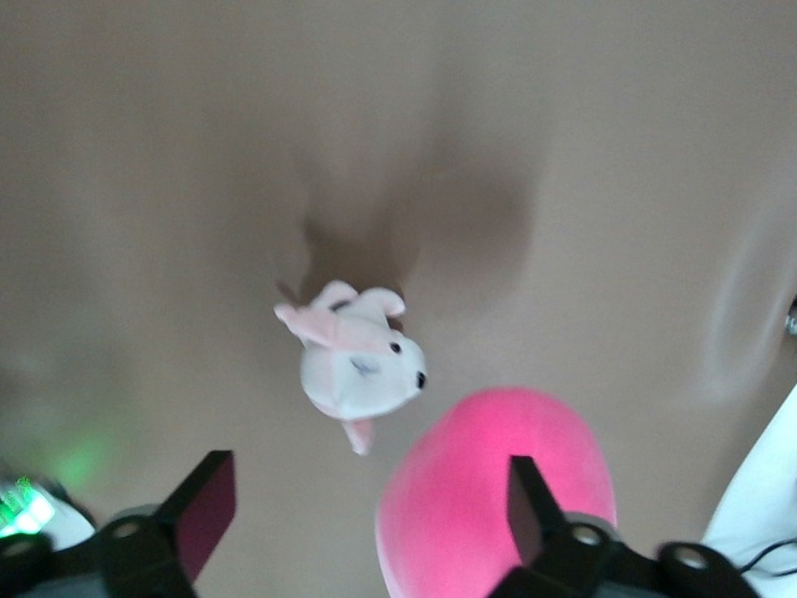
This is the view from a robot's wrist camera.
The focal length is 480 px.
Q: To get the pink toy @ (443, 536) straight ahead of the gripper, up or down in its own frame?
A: down
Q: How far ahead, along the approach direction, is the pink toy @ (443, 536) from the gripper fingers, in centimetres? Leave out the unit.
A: 1.1
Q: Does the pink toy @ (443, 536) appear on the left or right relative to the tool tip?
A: right
